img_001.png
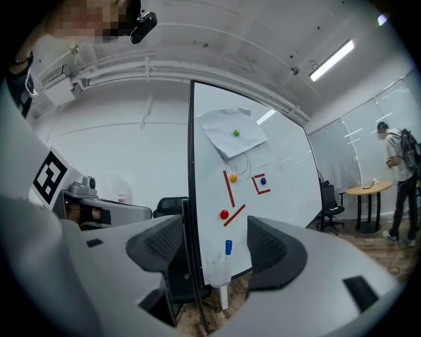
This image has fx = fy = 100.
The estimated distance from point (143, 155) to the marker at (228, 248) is 134.3 centimeters.
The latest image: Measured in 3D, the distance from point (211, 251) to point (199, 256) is 4.1 centimeters.
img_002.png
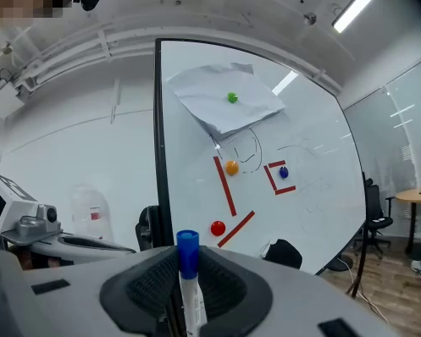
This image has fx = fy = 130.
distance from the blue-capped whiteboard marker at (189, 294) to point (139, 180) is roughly 116.2 centimeters
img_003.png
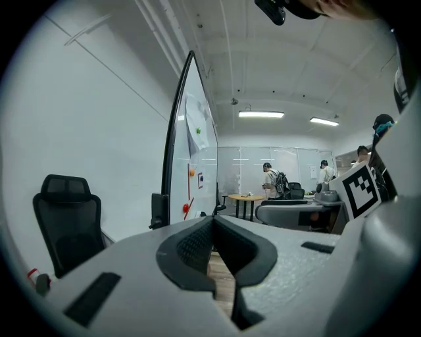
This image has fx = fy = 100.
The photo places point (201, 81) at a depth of 45.6 centimeters.
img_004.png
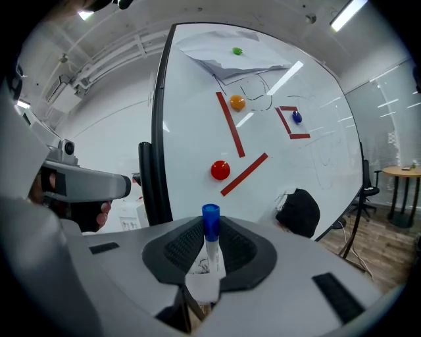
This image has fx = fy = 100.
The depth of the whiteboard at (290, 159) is 17.1 centimeters.
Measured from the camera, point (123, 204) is 81.4 centimeters away.
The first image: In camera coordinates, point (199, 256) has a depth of 23.9 centimeters.
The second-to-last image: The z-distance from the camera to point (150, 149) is 129.8 centimeters.
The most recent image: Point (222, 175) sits 14.9 centimeters from the camera.
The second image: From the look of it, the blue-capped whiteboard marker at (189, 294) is 9.2 centimeters from the camera.
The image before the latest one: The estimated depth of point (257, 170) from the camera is 334.4 centimeters.
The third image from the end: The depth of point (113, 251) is 8.6 centimeters.
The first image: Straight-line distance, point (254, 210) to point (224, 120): 38.7 centimeters.
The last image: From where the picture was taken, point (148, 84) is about 111.0 centimeters away.
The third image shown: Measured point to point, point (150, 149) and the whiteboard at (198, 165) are 120.2 centimeters apart.
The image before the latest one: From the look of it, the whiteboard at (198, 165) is 45.7 centimeters from the camera.
